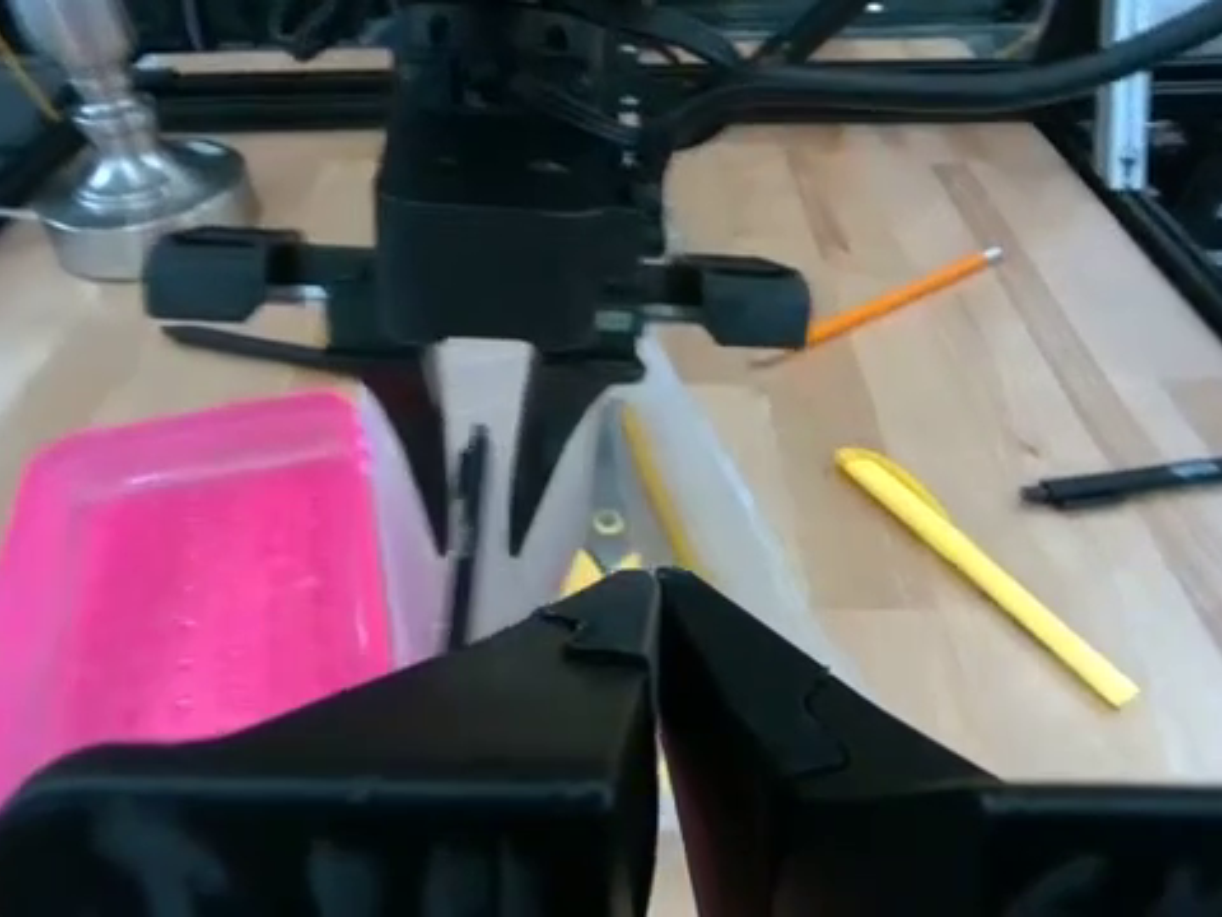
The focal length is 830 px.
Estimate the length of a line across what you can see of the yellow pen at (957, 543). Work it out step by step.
True span ≈ 13.7 cm
Edge pixels: (848, 448), (1132, 696)
Span in the image = √((1132 − 848)² + (696 − 448)²) = 377 px
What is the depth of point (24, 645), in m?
0.29
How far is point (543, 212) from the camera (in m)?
0.17
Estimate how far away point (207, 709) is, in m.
0.29
